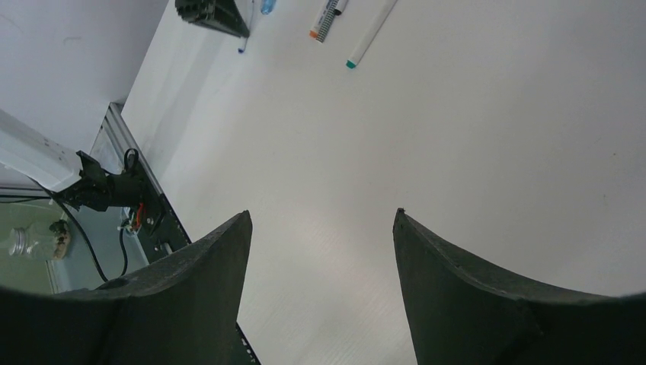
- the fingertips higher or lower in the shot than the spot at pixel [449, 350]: higher
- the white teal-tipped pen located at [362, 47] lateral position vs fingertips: 2 inches to the right
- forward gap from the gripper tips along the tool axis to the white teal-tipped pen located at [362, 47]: 12 inches
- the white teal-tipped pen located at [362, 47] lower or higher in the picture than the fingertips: higher
